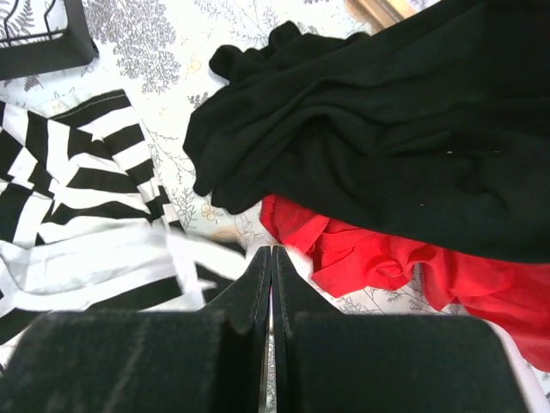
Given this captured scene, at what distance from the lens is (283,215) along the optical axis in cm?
32.7

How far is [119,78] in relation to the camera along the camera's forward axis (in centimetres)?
34.0

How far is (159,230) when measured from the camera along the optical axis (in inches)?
12.50

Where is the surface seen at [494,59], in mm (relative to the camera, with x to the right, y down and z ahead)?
(168, -115, 255)

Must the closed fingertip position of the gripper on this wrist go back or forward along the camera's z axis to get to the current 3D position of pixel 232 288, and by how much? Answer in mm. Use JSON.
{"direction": "back", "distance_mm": 54}

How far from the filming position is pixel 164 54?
1.137ft

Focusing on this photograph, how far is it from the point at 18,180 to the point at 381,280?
365mm

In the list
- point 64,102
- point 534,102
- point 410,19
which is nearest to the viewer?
point 534,102

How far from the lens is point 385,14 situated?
35.6cm

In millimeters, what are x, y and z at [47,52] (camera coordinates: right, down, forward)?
(-191, -133, 280)

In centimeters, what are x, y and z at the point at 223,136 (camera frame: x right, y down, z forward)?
(-4.8, -6.9, 31.7)

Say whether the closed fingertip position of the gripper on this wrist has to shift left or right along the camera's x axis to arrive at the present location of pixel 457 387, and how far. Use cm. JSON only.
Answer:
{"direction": "right", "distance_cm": 1.8}

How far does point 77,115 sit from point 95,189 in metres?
0.086

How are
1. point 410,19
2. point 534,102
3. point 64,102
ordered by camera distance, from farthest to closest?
1. point 64,102
2. point 410,19
3. point 534,102

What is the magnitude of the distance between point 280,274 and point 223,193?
0.734 ft

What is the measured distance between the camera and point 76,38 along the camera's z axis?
0.282 metres

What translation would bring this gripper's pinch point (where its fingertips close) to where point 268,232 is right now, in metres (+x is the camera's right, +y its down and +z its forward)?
(-0.006, 0.004, 0.209)

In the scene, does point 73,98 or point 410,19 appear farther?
point 73,98

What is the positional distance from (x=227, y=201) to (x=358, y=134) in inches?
5.31

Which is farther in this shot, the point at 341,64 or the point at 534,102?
the point at 341,64

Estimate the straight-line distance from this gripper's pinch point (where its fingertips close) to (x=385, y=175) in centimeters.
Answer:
14.8

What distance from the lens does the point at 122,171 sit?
1.078 feet

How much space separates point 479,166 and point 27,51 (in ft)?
1.166

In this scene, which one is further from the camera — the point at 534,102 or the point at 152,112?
the point at 152,112

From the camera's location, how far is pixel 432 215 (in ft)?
0.781

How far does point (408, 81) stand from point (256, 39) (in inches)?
6.70

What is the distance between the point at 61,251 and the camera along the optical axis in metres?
0.274
